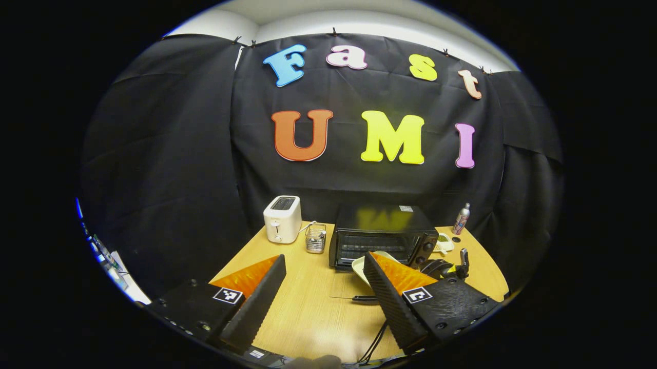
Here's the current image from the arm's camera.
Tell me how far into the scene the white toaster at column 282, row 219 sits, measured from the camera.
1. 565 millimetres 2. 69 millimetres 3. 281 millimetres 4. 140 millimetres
1
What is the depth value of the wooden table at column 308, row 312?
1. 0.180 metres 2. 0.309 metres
2
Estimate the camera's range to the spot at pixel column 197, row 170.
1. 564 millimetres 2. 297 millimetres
1
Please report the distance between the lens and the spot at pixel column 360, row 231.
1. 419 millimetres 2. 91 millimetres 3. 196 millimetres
1
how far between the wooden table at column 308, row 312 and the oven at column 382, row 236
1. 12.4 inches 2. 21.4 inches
1
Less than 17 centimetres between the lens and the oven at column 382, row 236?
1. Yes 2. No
2
